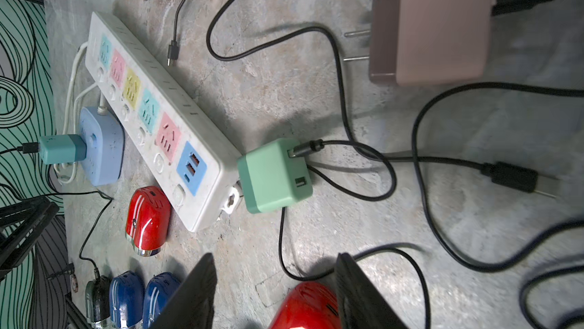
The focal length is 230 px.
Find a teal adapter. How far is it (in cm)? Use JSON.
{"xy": [275, 179], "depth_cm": 14.9}
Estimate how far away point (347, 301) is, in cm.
8.0
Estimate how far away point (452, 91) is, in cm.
11.0
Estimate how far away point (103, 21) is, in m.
0.28
